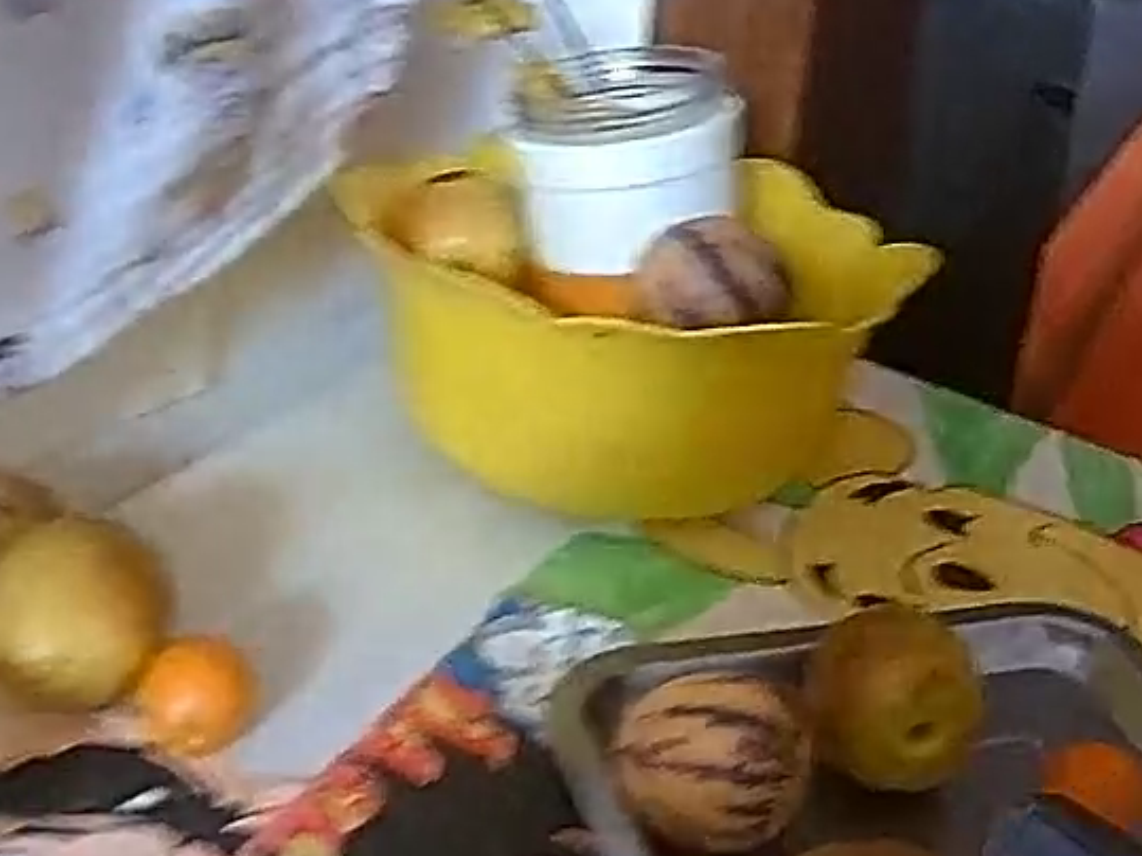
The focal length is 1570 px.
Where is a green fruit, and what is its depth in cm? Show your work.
Position in the image: (897, 700)
Endpoints: (895, 602), (895, 791)
Size in the image = 791 - 602 = 189 px
Real size ≈ 5.3 cm
Distance from the camera = focal length * real size / size in the image = 1570 * 5.3 / 189 = 44.0 cm
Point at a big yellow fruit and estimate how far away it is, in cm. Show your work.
Position in the image: (73, 604)
Endpoints: (15, 687), (129, 532)
Size in the image = sqrt((129 - 15)^2 + (687 - 532)^2) = 192 px
Real size ≈ 5.5 cm
Distance from the camera = focal length * real size / size in the image = 1570 * 5.5 / 192 = 45.0 cm
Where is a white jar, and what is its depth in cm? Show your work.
Position in the image: (628, 155)
Endpoints: (524, 198), (737, 153)
Size in the image = sqrt((737 - 524)^2 + (198 - 153)^2) = 218 px
Real size ≈ 7.6 cm
Distance from the camera = focal length * real size / size in the image = 1570 * 7.6 / 218 = 54.7 cm
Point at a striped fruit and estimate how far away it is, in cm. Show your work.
Position in the image: (708, 757)
Endpoints: (613, 763), (810, 763)
Size in the image = 810 - 613 = 197 px
Real size ≈ 5.2 cm
Distance from the camera = focal length * real size / size in the image = 1570 * 5.2 / 197 = 41.4 cm
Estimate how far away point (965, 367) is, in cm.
91.1
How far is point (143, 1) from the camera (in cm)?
46.1
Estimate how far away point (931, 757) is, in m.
0.41
